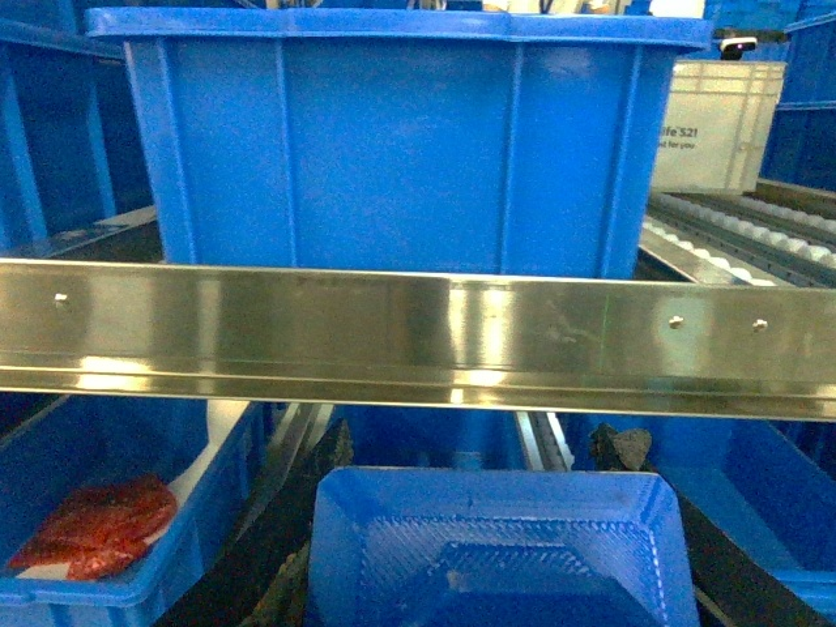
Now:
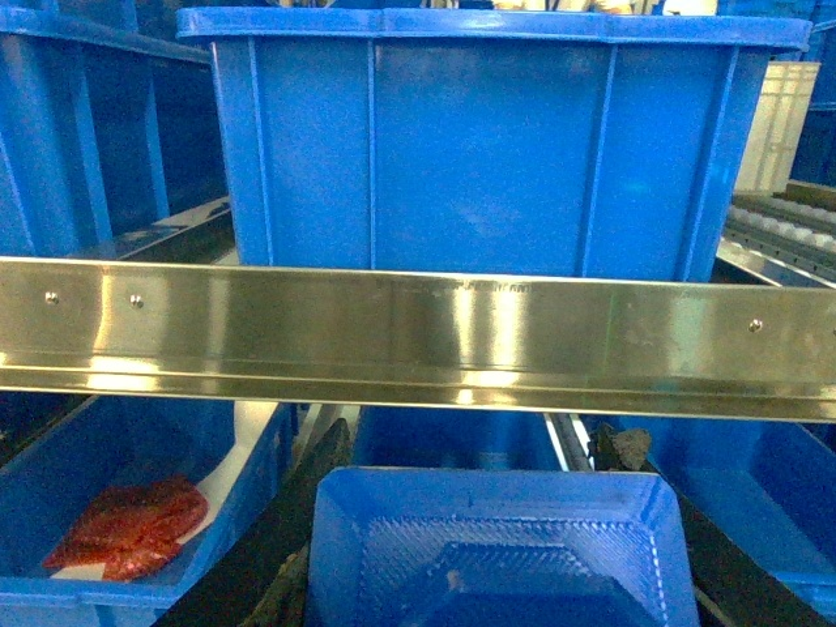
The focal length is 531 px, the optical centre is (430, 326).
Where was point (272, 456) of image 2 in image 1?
[241, 455]
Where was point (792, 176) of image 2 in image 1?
[762, 176]
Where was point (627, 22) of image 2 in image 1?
[530, 22]
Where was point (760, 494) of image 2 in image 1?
[732, 491]
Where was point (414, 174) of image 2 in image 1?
[331, 172]
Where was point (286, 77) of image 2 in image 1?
[199, 77]
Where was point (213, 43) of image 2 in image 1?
[126, 43]
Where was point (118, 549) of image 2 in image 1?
[84, 548]
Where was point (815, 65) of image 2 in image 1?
[782, 65]
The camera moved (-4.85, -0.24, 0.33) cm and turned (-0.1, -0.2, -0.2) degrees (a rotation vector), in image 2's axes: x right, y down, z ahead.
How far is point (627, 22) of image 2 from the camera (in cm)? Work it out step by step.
Match in image 1: (530, 22)
Lens distortion: small
With the camera's turn undone = (530, 22) rotated by (0.1, 0.2, 0.2) degrees = (533, 21)
Shift in x = 533 - 627 = -94 px
Pixels from centre = 533 - 430 = 103 px
Depth = (focal length * move right - pixels from centre * move ahead) / shift = (531 * (-4.85) - 103 * 0.33) / (-94) = (-2575.35 - 33.99) / (-94) = -2609.34 / (-94) = 27.8 cm
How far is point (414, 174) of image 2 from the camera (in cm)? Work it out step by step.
Match in image 1: (331, 172)
Lens distortion: small
With the camera's turn undone = (331, 172) rotated by (0.1, 0.2, 0.2) degrees = (333, 171)
Shift in x = 333 - 414 = -81 px
Pixels from centre = 333 - 430 = -97 px
Depth = (focal length * move right - pixels from centre * move ahead) / shift = (531 * (-4.85) - (-97) * 0.33) / (-81) = (-2575.35 - (-32.01)) / (-81) = -2543.34 / (-81) = 31.4 cm
